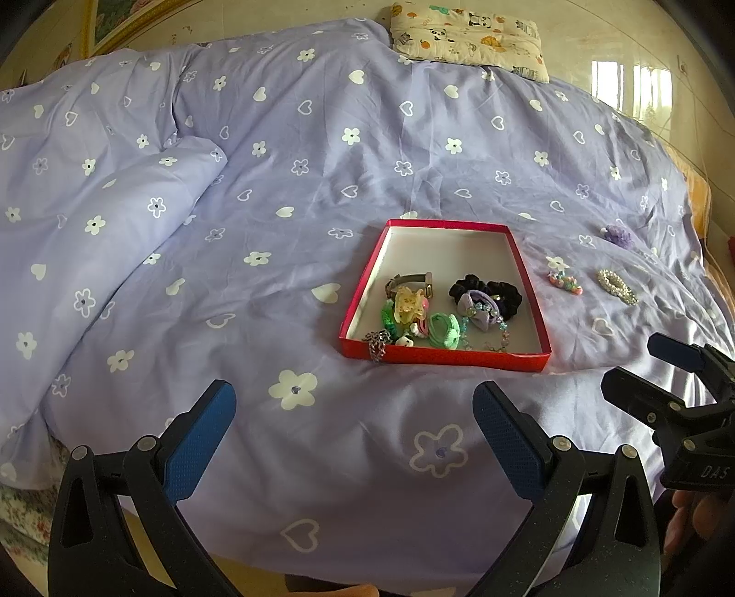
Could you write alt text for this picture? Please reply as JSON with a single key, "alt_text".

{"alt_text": "Black gripper jaws with blue pads in front of a bed with purple floral and heart bedding, where a shallow red-rimmed box holds hair ties and small accessories."}

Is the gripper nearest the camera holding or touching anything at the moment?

No, its jaws are open with nothing between them.

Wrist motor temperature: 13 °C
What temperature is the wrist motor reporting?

13 °C

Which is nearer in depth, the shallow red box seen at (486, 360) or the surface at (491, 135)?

the shallow red box seen at (486, 360)

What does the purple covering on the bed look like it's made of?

Soft woven fabric

